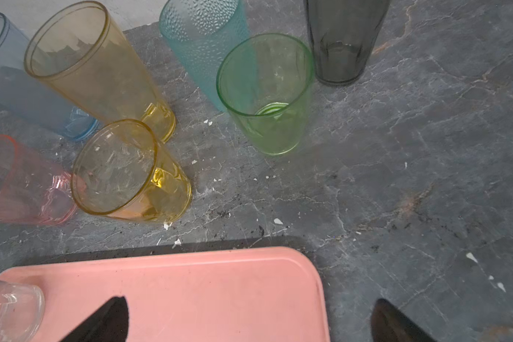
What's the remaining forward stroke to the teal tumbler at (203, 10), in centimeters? 23.8cm or so.
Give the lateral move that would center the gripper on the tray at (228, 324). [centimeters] Estimate: 1.6cm to the left.
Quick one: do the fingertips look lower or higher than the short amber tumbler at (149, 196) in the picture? The fingertips are lower in the picture.
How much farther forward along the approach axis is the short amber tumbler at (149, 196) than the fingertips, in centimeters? Approx. 11.5cm.
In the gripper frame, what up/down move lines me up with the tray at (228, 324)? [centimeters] In gripper coordinates, the vertical correction needed to align with the tray at (228, 324) is 13.3cm down.
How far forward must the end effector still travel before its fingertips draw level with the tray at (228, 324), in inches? 3.1in.
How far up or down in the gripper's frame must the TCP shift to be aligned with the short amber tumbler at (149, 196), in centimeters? It's 2.7cm down.
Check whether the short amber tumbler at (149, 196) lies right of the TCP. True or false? false
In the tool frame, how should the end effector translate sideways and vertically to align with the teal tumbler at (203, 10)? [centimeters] The gripper should go 4.3cm to the left and 10.7cm up.
